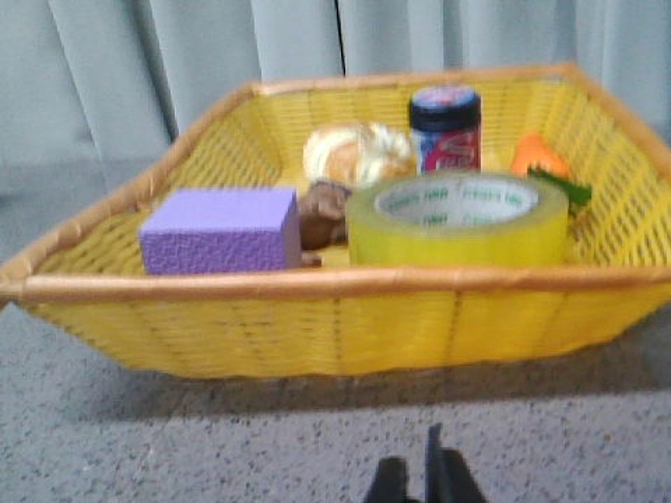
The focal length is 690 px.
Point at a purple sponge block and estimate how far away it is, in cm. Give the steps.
Location: (204, 229)
Endpoints: (139, 232), (298, 229)
Apparent size = √((298 − 139)² + (232 − 229)²) = 159 px
Actual size ≈ 7.1 cm
Distance = focal length × actual size ÷ apparent size = 690 × 7.1 ÷ 159 = 30.8 cm
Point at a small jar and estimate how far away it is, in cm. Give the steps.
Location: (446, 112)
Endpoints: (411, 129), (480, 129)
Apparent size = 480 − 411 = 69 px
Actual size ≈ 4.4 cm
Distance = focal length × actual size ÷ apparent size = 690 × 4.4 ÷ 69 = 44.0 cm
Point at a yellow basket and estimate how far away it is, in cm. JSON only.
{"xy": [316, 320], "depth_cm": 26.7}
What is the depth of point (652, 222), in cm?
31.9
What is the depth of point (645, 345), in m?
0.311
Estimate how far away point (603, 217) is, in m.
0.381
